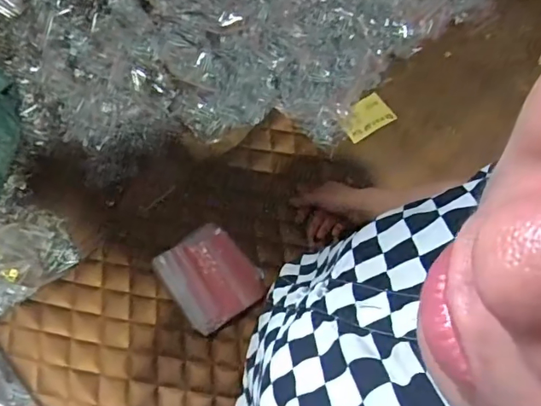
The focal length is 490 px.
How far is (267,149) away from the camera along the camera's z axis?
0.85 m

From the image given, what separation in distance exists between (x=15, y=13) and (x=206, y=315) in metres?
0.59

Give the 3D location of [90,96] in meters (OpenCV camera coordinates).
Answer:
(-0.310, -0.183, 0.847)

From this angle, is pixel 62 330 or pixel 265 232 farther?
pixel 265 232

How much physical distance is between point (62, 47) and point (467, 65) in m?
0.75

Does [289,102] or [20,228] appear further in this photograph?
[289,102]

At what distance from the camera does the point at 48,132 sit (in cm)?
82.2

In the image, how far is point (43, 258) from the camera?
0.76 m

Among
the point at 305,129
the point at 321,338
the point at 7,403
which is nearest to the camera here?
the point at 321,338

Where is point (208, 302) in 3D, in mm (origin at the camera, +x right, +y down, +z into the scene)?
(-91, 146, 722)

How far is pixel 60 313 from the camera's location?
0.71 metres

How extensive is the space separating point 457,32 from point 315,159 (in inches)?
16.79

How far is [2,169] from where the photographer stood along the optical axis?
0.75 metres

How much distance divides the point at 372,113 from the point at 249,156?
24.2 cm

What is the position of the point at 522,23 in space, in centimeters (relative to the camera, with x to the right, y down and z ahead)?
(52.5, -37.4, 102.3)

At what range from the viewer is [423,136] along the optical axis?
89.0 cm

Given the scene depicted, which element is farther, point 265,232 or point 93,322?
point 265,232

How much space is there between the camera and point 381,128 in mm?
890

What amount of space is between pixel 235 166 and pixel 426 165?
0.34 meters

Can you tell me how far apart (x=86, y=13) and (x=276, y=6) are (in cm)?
32.5

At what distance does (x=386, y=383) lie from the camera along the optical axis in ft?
0.86

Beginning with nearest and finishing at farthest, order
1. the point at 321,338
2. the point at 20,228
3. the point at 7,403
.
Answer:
the point at 321,338 → the point at 7,403 → the point at 20,228

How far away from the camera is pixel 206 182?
84.1 cm
